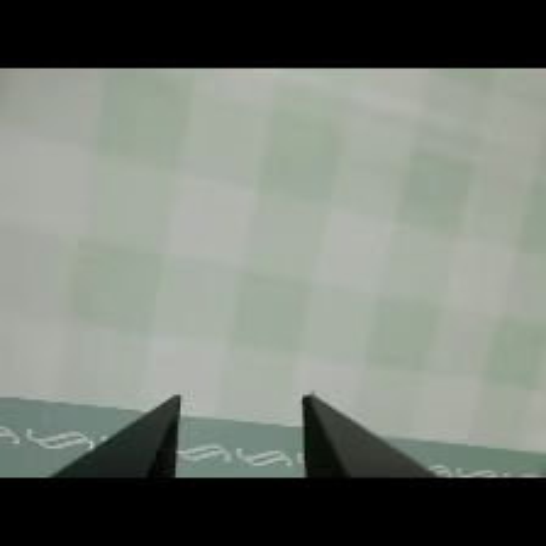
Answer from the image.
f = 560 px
Question: Report the depth value at the spot at pixel 444,215.
Answer: 31.4cm.

Question: From where this photo was taken, how far away is the spot at pixel 318,88?
Answer: 28.4cm.

Question: What is the depth value of the spot at pixel 354,108?
Answer: 29.1cm.

